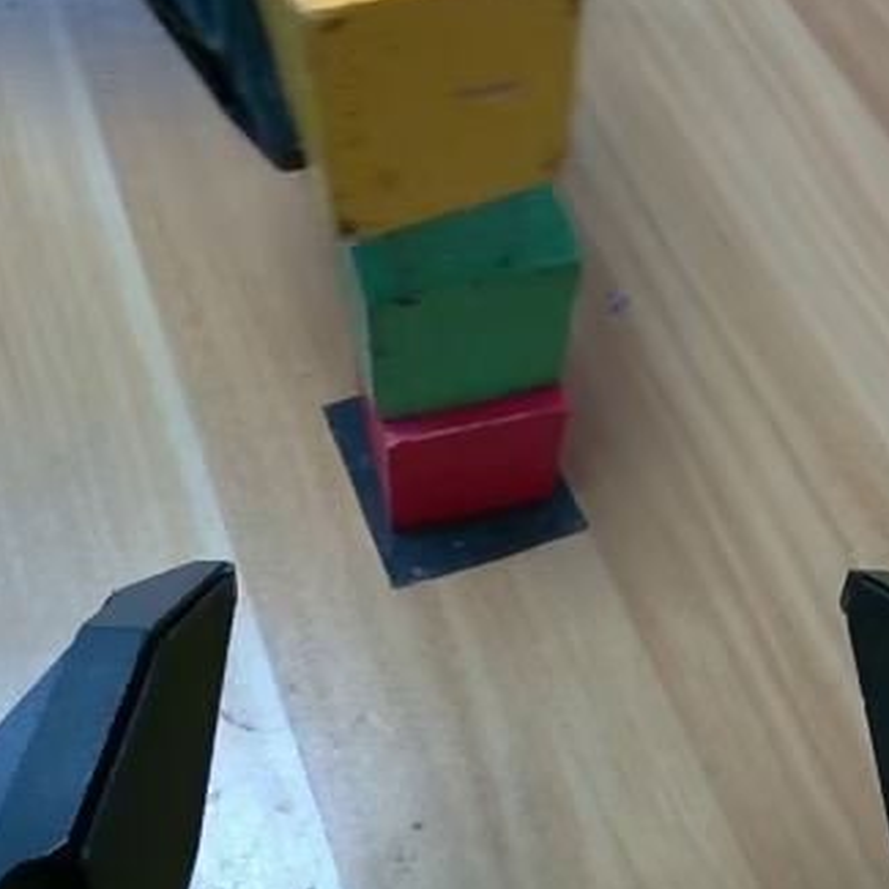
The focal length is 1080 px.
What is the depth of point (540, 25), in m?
0.15
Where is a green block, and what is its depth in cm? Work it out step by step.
Position in the image: (460, 299)
Edges: (357, 337), (578, 276)
Span in the image = sqrt((578 - 357)^2 + (337 - 276)^2) = 229 px
Actual span ≈ 4.3 cm
Depth = focal length * actual span / span in the image = 1080 * 4.3 / 229 = 20.3 cm
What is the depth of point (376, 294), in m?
0.19
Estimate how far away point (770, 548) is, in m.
0.26
